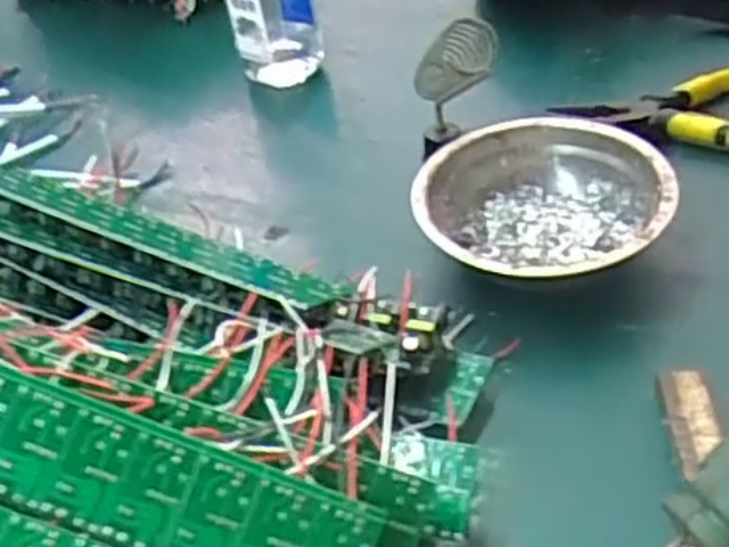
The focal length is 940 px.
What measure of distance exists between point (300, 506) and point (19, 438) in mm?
92

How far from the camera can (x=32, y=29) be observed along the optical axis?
0.839 metres

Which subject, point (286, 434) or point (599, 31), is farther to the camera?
point (599, 31)

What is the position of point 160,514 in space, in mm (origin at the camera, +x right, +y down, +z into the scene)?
(-65, 76, 309)

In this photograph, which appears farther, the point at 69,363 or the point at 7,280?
the point at 7,280

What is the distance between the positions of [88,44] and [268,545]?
0.591m

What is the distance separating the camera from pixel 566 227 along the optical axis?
0.473 metres

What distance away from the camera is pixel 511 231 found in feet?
1.581

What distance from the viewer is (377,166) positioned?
563mm

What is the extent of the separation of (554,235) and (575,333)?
56 millimetres

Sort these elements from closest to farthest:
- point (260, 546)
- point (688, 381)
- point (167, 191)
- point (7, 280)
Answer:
point (260, 546) → point (688, 381) → point (7, 280) → point (167, 191)

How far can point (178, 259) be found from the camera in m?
0.399

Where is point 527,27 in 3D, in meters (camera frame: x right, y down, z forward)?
(0.111, -0.167, 0.627)

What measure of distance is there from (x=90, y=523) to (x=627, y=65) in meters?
0.462

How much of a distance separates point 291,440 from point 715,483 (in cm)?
15.4

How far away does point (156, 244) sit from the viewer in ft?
1.362

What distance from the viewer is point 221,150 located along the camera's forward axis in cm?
60.6

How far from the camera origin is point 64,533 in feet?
0.992

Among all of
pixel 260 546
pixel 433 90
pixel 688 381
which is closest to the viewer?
pixel 260 546

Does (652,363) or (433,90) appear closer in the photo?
(652,363)

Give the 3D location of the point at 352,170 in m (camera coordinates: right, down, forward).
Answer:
(-0.007, -0.062, 0.571)

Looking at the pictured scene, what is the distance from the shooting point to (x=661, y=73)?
24.09 inches

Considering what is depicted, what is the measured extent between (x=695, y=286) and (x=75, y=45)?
566mm
